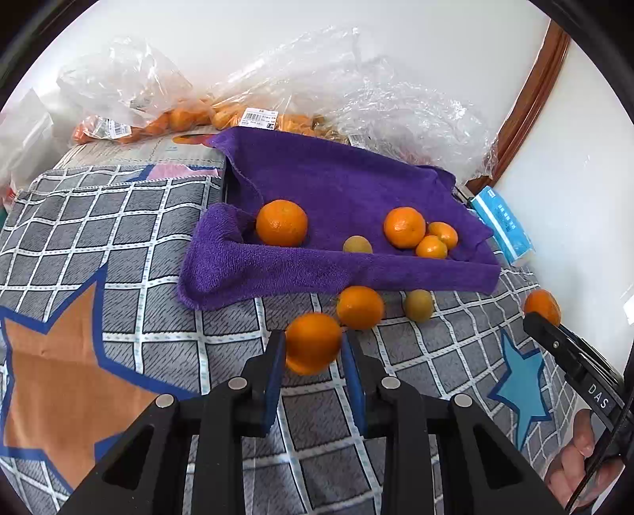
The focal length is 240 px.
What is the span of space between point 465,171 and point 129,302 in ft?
2.087

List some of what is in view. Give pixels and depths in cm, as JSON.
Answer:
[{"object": "small orange", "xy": [312, 342], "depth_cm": 11.6}]

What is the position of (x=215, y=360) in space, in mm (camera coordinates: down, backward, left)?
(49, -128, 57)

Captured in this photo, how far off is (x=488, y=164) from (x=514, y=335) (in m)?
0.417

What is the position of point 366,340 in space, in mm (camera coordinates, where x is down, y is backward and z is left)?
(46, -168, -38)

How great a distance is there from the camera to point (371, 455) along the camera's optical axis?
11.3 cm

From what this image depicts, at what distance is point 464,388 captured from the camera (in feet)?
0.532

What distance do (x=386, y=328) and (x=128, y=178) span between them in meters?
0.292

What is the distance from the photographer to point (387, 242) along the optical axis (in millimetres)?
241

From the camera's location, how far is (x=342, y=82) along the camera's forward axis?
0.307m

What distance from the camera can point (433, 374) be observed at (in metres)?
0.166

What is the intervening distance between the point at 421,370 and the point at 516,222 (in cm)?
37.1

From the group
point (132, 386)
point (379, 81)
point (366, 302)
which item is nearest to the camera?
point (132, 386)

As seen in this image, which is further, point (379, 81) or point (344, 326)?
point (379, 81)

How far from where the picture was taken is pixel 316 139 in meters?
0.280

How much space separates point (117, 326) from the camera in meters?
0.112

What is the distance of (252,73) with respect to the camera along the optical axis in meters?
0.263

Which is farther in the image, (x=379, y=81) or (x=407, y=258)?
(x=379, y=81)
